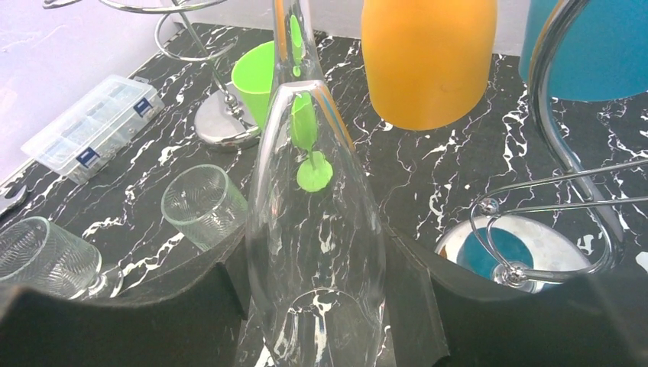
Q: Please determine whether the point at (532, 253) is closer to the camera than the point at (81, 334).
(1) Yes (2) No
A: (2)
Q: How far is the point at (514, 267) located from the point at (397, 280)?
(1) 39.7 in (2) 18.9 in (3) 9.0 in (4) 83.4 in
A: (3)
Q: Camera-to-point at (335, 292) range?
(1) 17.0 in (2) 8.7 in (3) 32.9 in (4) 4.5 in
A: (4)
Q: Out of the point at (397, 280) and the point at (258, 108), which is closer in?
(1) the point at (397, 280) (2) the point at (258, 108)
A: (1)
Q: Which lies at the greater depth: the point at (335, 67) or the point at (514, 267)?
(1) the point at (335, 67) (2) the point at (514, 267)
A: (1)
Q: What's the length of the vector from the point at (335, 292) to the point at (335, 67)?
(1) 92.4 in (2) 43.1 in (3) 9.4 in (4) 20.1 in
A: (4)
